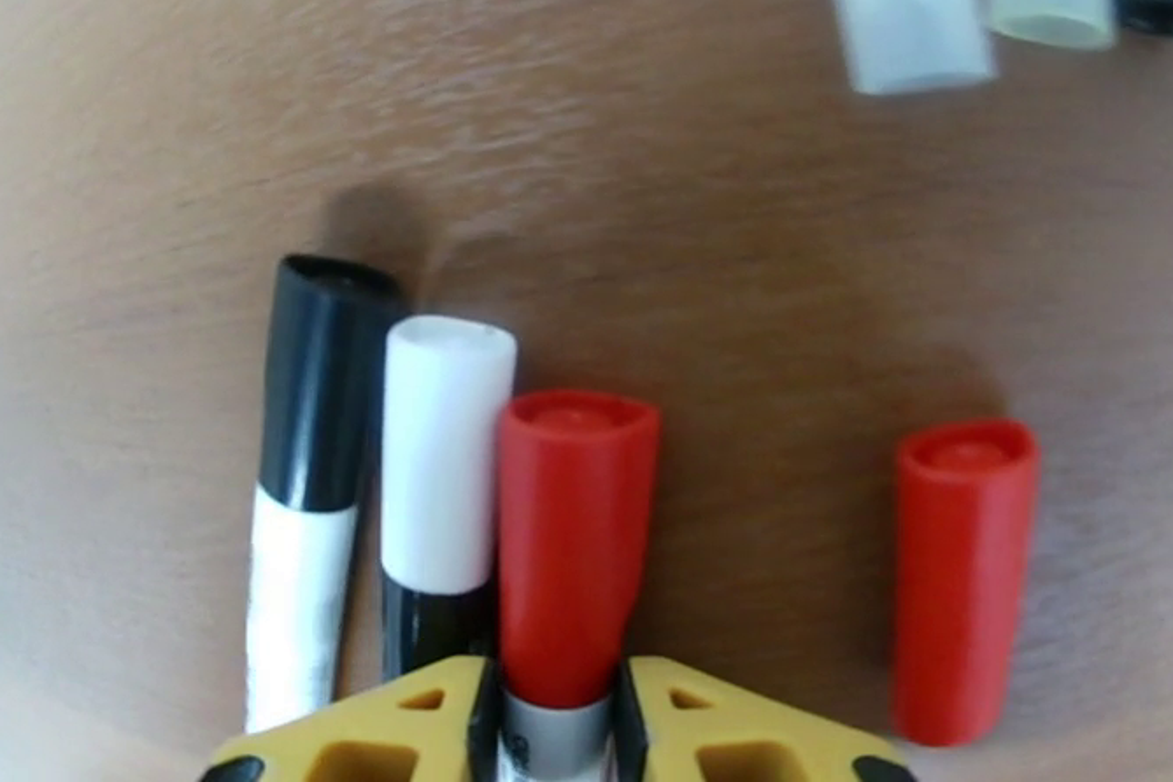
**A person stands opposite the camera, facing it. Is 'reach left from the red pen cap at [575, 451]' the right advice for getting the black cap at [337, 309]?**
No

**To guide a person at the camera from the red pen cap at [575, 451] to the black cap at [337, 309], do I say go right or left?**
Left

